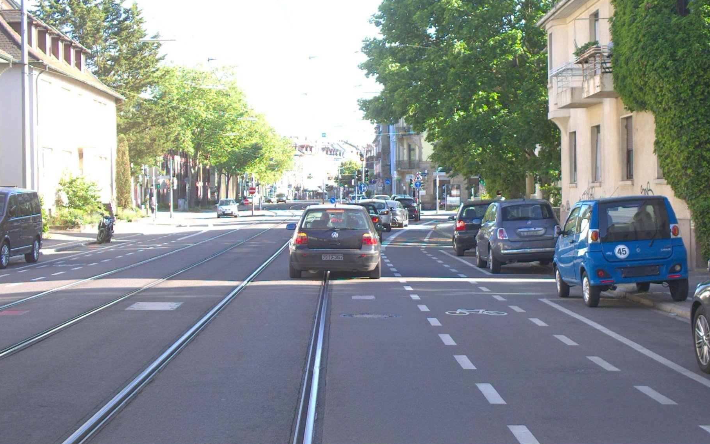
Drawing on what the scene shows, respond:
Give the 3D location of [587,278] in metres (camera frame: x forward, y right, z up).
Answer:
(19.60, 3.39, -0.83)

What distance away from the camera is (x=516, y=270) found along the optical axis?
2806 cm

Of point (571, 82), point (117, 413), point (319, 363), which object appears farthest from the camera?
point (571, 82)

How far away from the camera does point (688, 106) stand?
2617 cm

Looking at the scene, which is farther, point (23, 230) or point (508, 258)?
point (23, 230)

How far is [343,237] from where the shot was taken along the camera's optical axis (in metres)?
24.0

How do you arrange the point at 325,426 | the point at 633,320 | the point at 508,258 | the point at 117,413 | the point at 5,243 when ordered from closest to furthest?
the point at 325,426, the point at 117,413, the point at 633,320, the point at 508,258, the point at 5,243

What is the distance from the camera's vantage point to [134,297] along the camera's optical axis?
20.4 metres

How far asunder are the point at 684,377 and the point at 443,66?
34108 millimetres

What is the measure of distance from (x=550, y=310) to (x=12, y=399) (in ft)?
32.4

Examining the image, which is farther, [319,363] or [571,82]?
[571,82]

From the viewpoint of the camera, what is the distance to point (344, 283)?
77.1 feet

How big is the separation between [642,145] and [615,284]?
14434 millimetres

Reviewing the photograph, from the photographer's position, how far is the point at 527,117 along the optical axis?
42.9 m

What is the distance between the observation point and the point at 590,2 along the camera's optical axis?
3663 centimetres

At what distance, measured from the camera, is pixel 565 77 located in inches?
1597

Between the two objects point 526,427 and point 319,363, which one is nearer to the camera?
point 526,427

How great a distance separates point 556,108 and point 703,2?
18.1 metres

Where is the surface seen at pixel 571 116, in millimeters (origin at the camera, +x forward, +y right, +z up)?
(40262, 6500, 3131)

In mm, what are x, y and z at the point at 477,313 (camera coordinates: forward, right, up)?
(17814, 1618, -1201)

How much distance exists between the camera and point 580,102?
35.4 metres

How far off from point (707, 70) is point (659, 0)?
6.15ft

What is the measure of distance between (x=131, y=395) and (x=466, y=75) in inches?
1349
